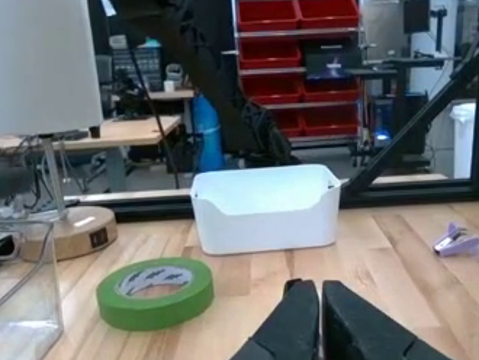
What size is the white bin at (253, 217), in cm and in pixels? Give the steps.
Real size ≈ 18.2 cm
Edges: (195, 215), (337, 204)
Size in pixels = √((337 - 195)² + (215 - 204)²) = 142 px
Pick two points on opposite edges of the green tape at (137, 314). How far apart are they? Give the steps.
Real size ≈ 11.2 cm
Edges: (99, 304), (212, 285)
Size in pixels = √((212 - 99)² + (304 - 285)²) = 115 px
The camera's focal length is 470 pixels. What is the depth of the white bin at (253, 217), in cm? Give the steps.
Distance = focal length × real size / size in pixels = 470 × 18.2 / 142 = 60.2 cm
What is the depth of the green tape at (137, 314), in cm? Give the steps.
Distance = focal length × real size / size in pixels = 470 × 11.2 / 115 = 45.8 cm
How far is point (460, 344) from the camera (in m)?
0.410
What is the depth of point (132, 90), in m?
2.490
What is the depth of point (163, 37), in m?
0.553
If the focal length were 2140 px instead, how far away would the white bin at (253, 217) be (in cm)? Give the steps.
Distance = focal length × real size / size in pixels = 2140 × 18.2 / 142 = 274.3 cm
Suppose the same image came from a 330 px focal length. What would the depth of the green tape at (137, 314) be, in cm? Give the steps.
Distance = focal length × real size / size in pixels = 330 × 11.2 / 115 = 32.1 cm
